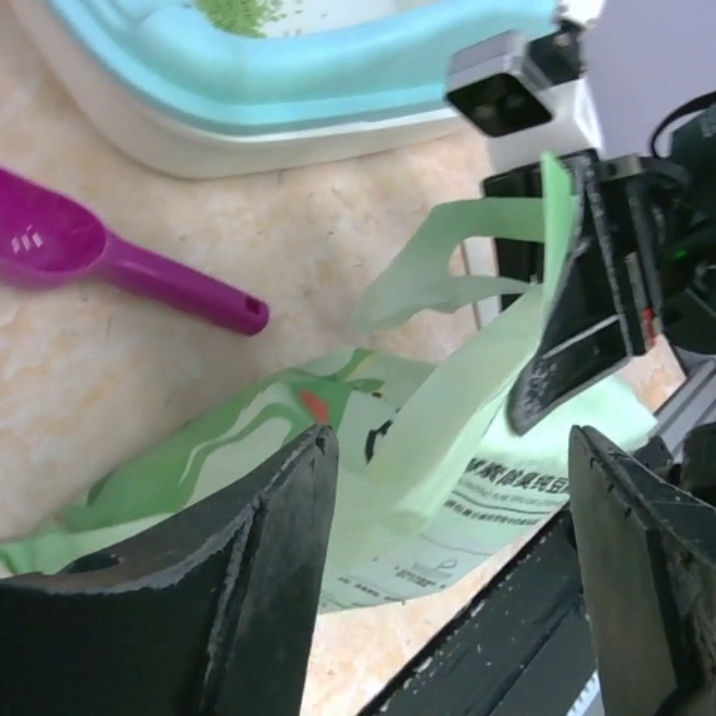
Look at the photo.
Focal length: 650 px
**Question:** For a robot that picked up the litter box at (215,103), which way would it carry it to reach the purple scoop at (12,227), left or right in the frame?
**Answer:** Left.

**Question:** Tell me whether the litter box at (215,103) needs to go down or up in the image to reach the purple scoop at (12,227).
**Answer:** Down.

